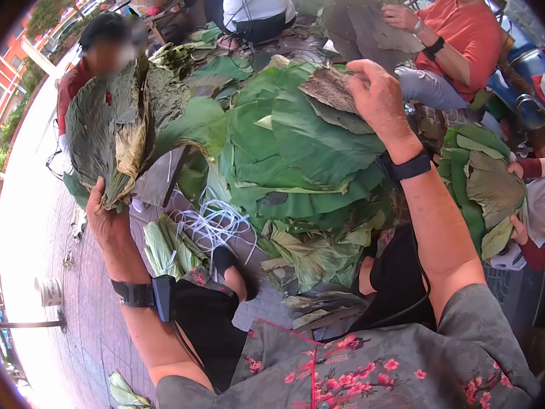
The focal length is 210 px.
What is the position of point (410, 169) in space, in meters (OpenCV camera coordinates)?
(0.179, -0.046, 0.227)

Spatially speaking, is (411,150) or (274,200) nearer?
(411,150)

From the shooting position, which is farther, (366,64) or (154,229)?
(154,229)

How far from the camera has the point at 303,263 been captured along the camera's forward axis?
0.748 meters

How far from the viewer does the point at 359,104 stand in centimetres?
25.1

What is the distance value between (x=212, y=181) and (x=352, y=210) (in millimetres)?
554

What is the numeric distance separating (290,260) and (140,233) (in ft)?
2.489

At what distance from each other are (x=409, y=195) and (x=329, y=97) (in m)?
0.334

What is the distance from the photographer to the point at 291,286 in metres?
0.747

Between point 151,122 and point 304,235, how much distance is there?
61.0cm

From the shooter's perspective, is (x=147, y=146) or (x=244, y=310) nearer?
(x=147, y=146)

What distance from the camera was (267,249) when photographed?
2.627 feet

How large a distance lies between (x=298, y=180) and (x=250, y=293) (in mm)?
549

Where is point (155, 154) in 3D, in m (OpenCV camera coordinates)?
(-0.173, -0.074, 0.268)

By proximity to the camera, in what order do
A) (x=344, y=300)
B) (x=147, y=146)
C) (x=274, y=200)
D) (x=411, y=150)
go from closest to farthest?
(x=411, y=150) < (x=147, y=146) < (x=274, y=200) < (x=344, y=300)

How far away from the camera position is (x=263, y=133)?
1.551 ft

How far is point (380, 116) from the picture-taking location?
0.227 metres

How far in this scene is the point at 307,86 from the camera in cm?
46.7

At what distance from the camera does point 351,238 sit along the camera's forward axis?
2.361 feet

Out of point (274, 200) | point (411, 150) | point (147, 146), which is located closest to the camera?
point (411, 150)

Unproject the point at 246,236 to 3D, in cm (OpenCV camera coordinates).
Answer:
(-10.5, 12.6, 82.1)

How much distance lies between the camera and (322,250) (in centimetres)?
74.2

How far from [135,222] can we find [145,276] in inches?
33.02
